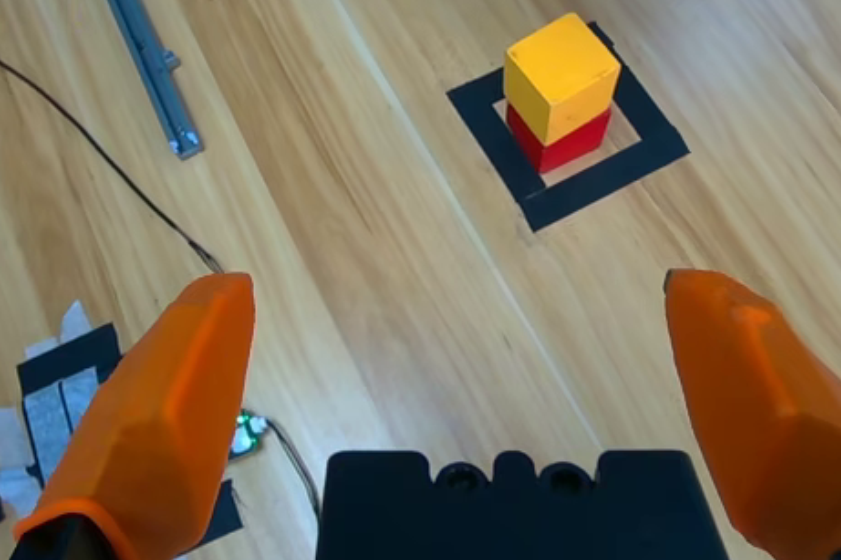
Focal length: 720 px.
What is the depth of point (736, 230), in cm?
38.9
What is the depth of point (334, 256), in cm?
39.7
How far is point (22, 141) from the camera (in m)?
0.430
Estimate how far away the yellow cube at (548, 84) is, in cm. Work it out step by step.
Physical span ≈ 5.3 cm
Opposite edges: (514, 108), (605, 47)
Apparent span = √((605 - 514)² + (108 - 47)²) = 110 px
Depth = focal length × physical span / apparent span = 720 × 5.3 / 110 = 34.7 cm
